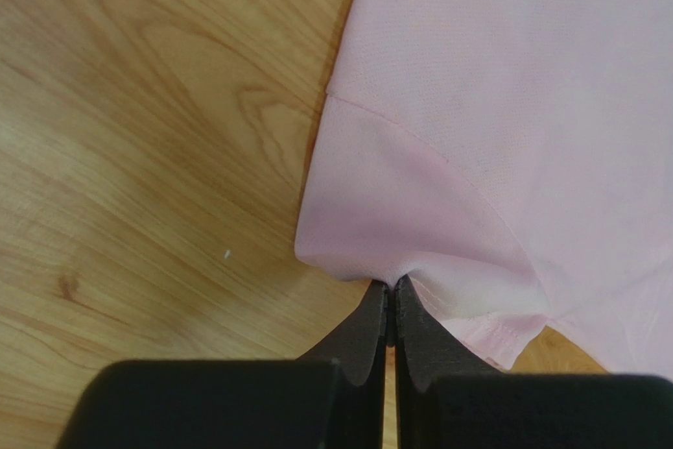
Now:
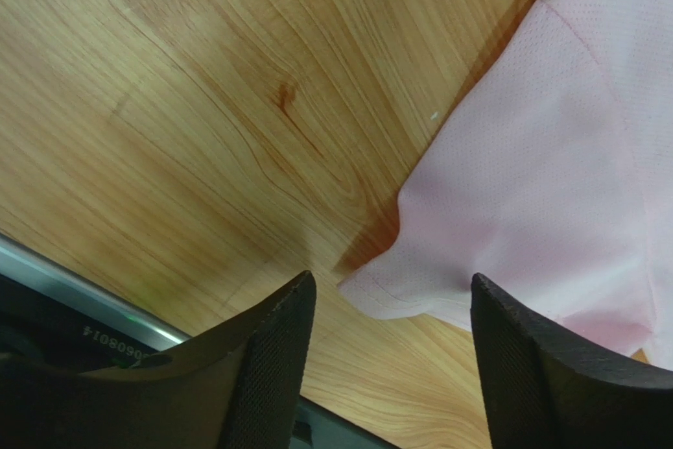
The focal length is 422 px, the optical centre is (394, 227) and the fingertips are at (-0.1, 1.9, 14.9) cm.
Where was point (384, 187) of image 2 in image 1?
[205, 328]
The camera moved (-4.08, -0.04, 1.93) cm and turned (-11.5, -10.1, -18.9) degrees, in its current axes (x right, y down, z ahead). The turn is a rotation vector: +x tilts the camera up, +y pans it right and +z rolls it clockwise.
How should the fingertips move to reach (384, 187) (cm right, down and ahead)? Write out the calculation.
Match in image 1: (205, 328)
Lens distortion: small
Without the rotation = (205, 328) rotated by (11.5, 10.1, 18.9) degrees = (282, 190)
Disparity in x = 282 - 384 = -102 px
Pixels from centre = 282 - 394 = -112 px
Depth = (focal length · move right - pixels from centre · move ahead) / disparity = (422 · (-4.08) - (-112) · 1.93) / (-102) = (-1721.76 - (-216.16)) / (-102) = -1505.6 / (-102) = 14.8 cm
Right of the camera = (x - centre x) · depth / focal length = (384 - 394) · 14.8 / 422 = -0.4 cm
Down from the camera = (y - centre y) · depth / focal length = (187 - 227) · 14.8 / 422 = -1.4 cm
From the fingertips = (right, down, depth) - fingertips = (-0.4, -1.4, 14.8) - (-0.1, 1.9, 14.9) = (-0.3, -3.3, -0.1) cm
Between the fingers? no
